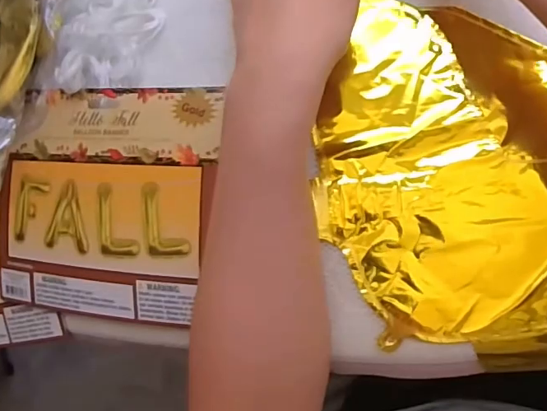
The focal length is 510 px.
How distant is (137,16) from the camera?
36.7cm

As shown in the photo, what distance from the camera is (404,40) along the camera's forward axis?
0.342 m

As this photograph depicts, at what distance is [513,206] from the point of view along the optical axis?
0.321 m

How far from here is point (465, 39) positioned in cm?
38.1

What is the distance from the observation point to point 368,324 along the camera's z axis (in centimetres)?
33.0

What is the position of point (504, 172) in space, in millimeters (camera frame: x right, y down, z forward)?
(158, -22, 324)

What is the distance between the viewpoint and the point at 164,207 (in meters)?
0.344

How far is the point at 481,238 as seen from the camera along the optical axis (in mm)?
323

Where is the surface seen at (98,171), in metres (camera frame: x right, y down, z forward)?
(-0.129, -0.021, 0.353)

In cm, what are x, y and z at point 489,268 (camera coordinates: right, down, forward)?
(14.4, 4.5, 31.9)

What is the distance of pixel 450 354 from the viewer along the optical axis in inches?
12.78

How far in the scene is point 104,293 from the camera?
1.151 feet
